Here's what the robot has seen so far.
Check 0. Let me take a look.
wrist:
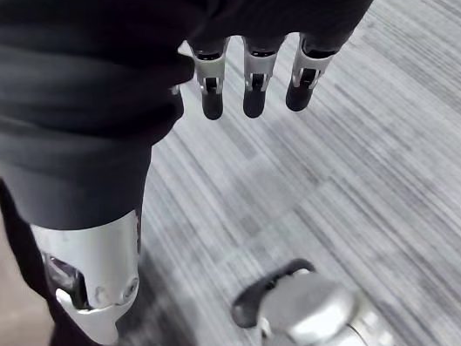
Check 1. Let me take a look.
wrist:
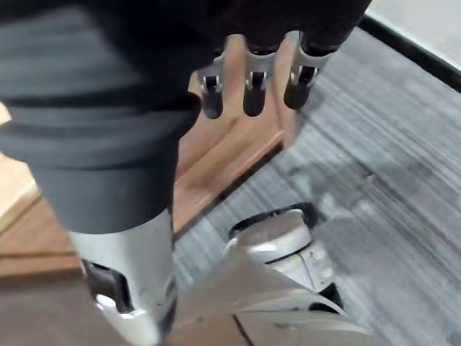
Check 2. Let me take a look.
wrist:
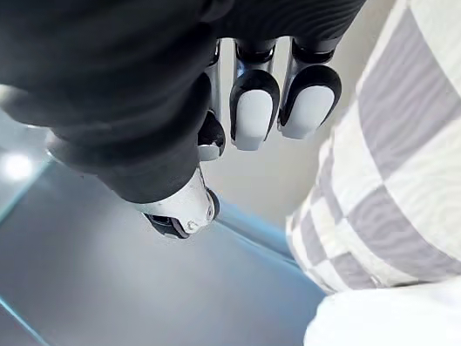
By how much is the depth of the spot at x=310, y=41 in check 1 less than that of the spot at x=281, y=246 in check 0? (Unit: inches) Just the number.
17.4
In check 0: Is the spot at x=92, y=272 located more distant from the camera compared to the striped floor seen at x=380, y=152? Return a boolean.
false
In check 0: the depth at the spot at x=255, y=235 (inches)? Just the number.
22.1
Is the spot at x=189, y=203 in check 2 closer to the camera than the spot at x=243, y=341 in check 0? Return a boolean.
true
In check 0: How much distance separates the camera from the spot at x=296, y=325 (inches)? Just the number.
9.4
